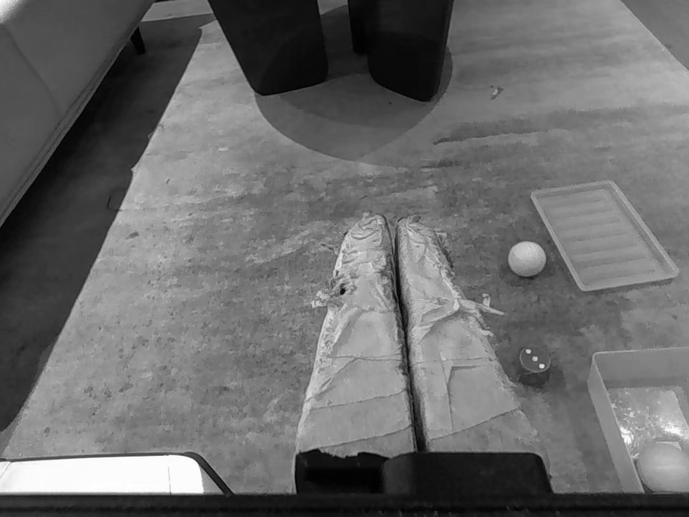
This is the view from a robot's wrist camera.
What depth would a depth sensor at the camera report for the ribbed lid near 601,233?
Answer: Seen from the camera, the ribbed lid near 601,233 lies at a depth of 90.3cm.
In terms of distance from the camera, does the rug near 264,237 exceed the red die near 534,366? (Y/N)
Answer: Y
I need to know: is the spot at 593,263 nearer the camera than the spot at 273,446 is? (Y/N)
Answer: N
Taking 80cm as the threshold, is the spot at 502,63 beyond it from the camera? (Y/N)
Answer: Y
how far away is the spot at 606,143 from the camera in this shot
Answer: From where the picture was taken, the spot at 606,143 is about 107.5cm away.
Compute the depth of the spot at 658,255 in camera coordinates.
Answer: From the viewpoint of this photo, the spot at 658,255 is 85.0cm away.
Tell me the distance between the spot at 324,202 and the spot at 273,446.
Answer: The actual distance between the spot at 324,202 and the spot at 273,446 is close to 55.2cm.
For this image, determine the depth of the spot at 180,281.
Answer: The distance from the camera to the spot at 180,281 comes out to 97.0cm.
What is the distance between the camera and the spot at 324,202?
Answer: Looking through the camera, the spot at 324,202 is about 106.7cm away.
